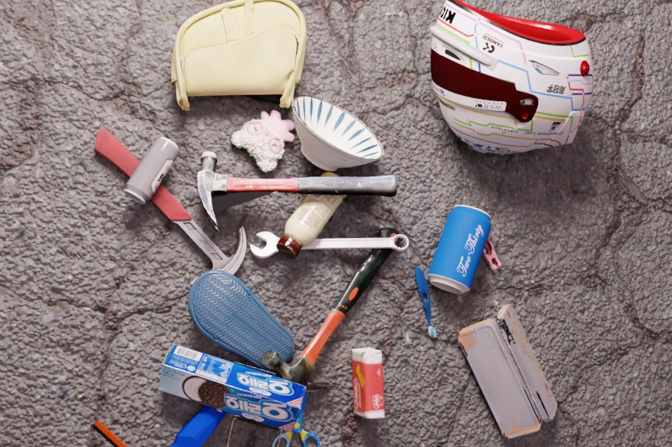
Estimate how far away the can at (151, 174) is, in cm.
111.1
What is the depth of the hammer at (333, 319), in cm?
119.5
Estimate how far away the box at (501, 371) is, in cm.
126.7
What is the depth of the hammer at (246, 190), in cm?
114.4
